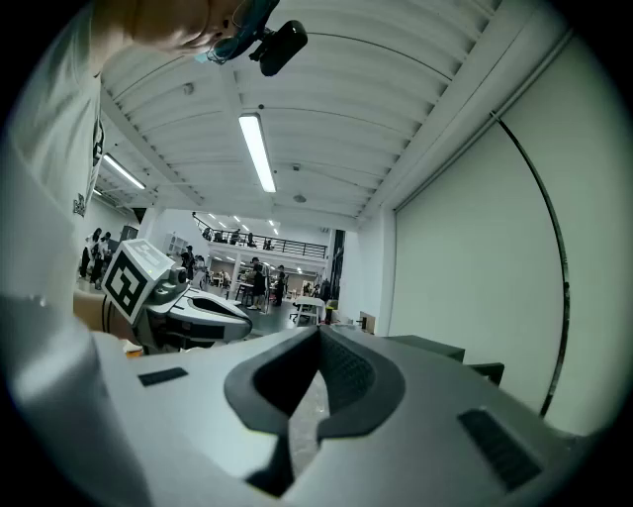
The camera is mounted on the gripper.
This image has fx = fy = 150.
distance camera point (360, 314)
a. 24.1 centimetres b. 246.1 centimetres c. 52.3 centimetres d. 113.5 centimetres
b
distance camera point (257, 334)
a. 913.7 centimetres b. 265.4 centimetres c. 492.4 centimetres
b
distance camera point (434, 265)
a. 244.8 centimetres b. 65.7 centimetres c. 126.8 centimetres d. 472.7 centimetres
c
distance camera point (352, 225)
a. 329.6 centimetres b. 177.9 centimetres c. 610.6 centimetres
a
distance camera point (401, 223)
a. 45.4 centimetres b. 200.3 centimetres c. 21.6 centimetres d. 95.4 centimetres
b
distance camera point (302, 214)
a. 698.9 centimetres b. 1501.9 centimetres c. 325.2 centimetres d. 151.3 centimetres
c
